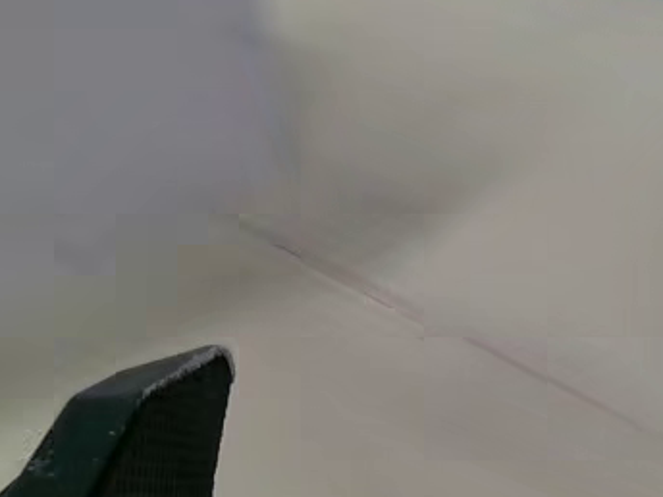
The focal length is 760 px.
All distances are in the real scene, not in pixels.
Let me check the distance from the point at (492,326) to the point at (334,261). Reply in plain English.
From the point at (492,326) to the point at (334,261) it is 6.0 cm.

How far from the camera would you say the point at (492,326) is? Reply in plain English.
The estimated depth of the point at (492,326) from the camera is 22.3 cm.

The point at (384,309) — depth? Reply in plain English.
Along the camera's viewing axis, the point at (384,309) is 23.4 cm out.

Would you say the point at (87,474) or the point at (415,291) is farther from the camera? Reply in plain English.
Of the two, the point at (87,474) and the point at (415,291), the farther is the point at (415,291).

What's the z-distance of the point at (81,424) from the camera? Reply in plain English.
Looking through the camera, the point at (81,424) is about 7.1 cm away.

